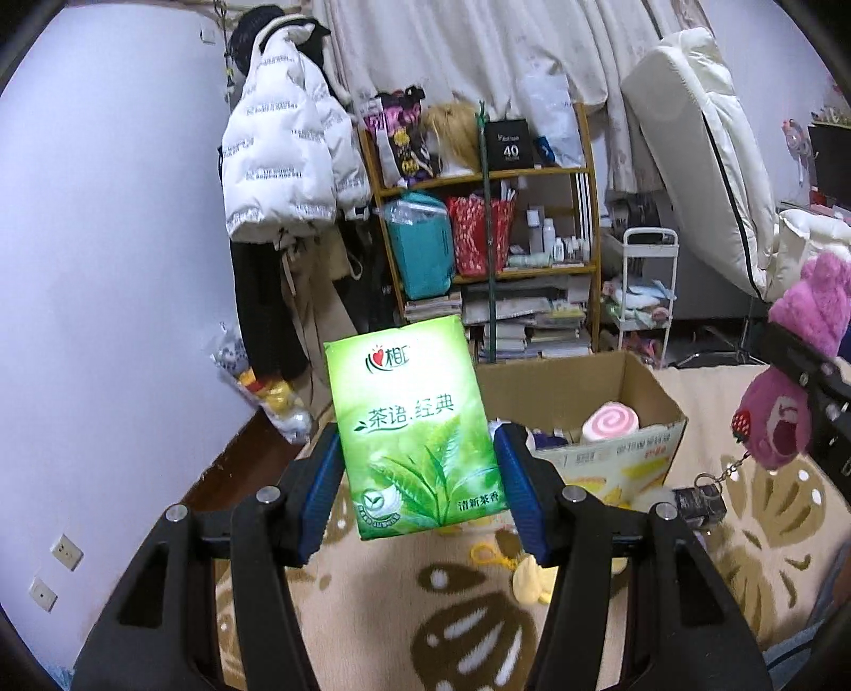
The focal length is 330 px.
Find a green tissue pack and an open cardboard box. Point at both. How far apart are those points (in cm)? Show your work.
Green tissue pack: pixel (420, 431), depth ~ 10.2 cm
Open cardboard box: pixel (651, 456), depth ~ 22.3 cm
Offset across the image ~ 21.5 cm
Depth offset = 22.3 - 10.2 = 12.1 cm
Distance = sqrt(offset across the image**2 + depth offset**2) = sqrt(21.5**2 + 12.1**2) = 24.7 cm
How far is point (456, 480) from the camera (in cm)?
9.8
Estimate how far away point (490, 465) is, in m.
0.10
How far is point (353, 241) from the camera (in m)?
1.13
